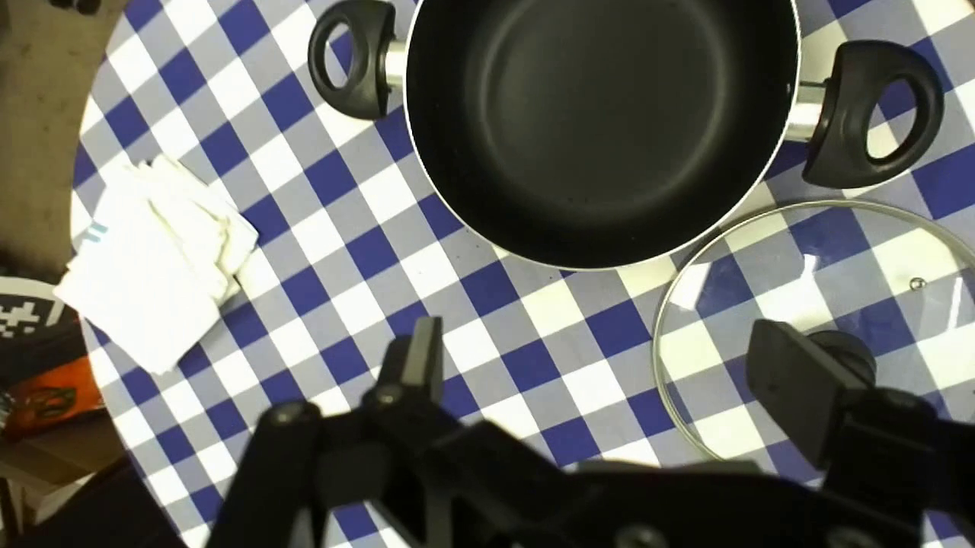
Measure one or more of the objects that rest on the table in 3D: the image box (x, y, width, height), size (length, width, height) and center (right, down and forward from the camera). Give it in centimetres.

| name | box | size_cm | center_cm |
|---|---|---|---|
| white folded cloth | [54, 156, 203, 218] | [20.1, 18.7, 4.1] | [-35.5, -1.3, 59.7] |

